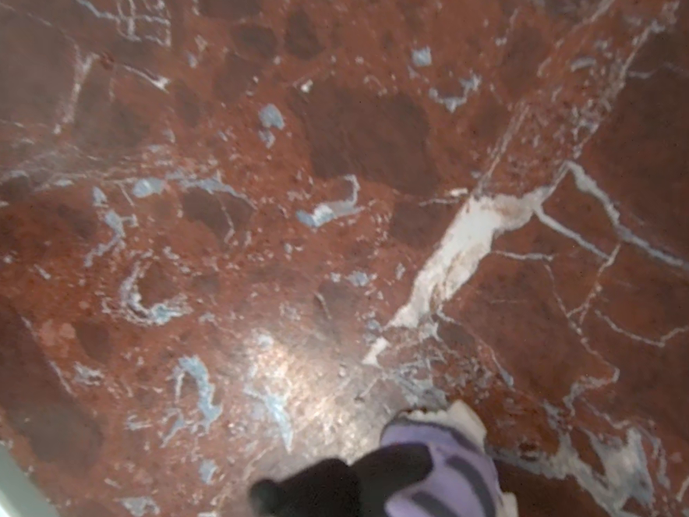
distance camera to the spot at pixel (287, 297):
129 mm
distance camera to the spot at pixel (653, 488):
101 mm
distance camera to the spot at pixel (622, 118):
109 mm
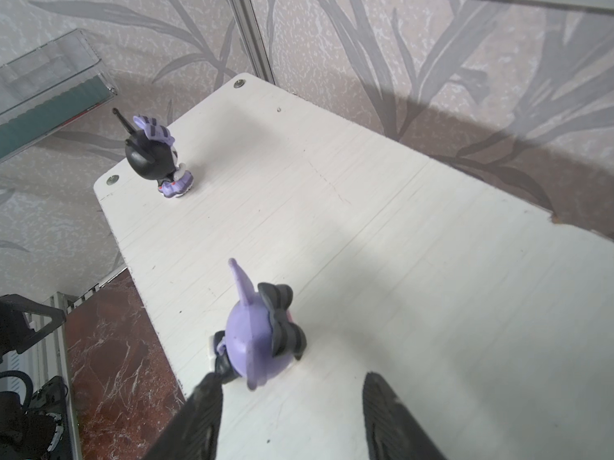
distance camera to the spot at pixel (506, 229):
154 mm
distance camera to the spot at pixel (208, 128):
267 mm
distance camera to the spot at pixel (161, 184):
208 mm
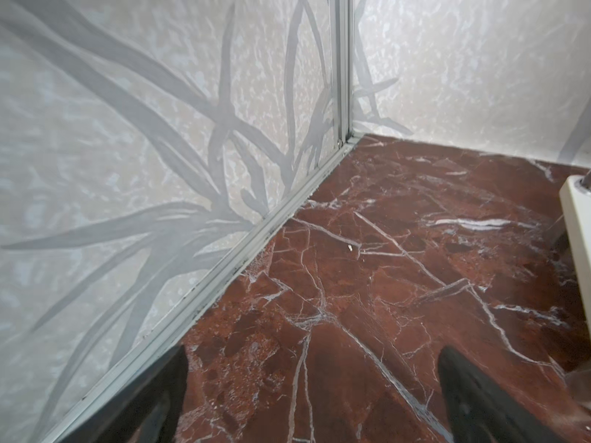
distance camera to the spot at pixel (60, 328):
245 mm
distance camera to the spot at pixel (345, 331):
225 mm
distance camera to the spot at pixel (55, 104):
204 mm
